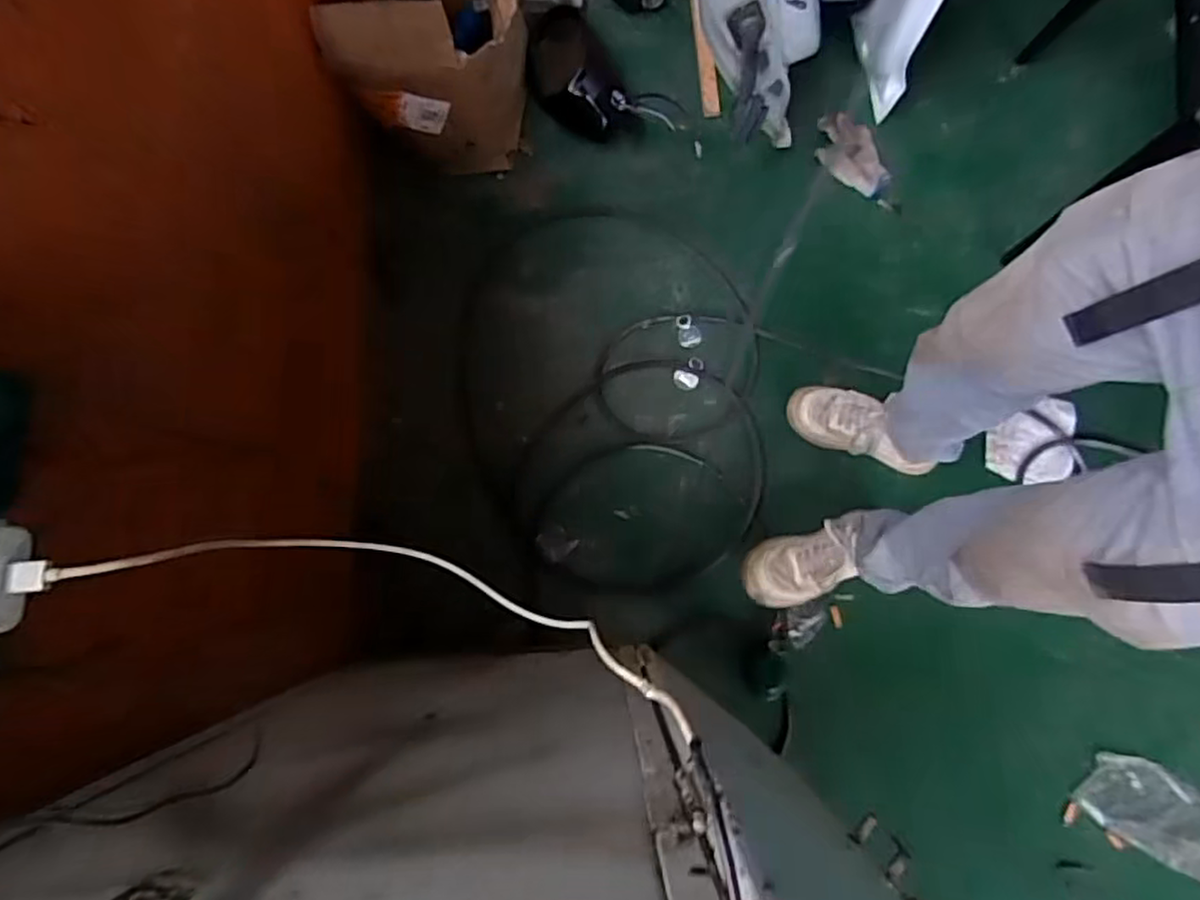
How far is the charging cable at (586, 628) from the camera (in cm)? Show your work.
Edges: (8, 572), (697, 742)
Real span ≈ 47.9 cm
Span in pixels = sqrt((697 - 8)^2 + (742 - 572)^2) = 710 px
Focal length ≈ 680 px
Distance from the camera = focal length * real span / span in pixels = 680 * 47.9 / 710 = 45.9 cm
